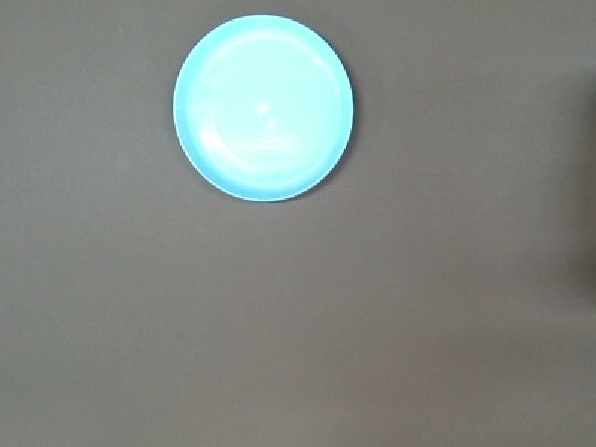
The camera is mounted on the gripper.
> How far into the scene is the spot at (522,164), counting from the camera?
It's roughly 59.3 cm from the lens.
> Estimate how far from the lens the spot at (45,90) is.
Depth: 65.8 cm.
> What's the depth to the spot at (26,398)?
68.4 cm.
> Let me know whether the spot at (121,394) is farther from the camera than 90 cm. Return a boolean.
False
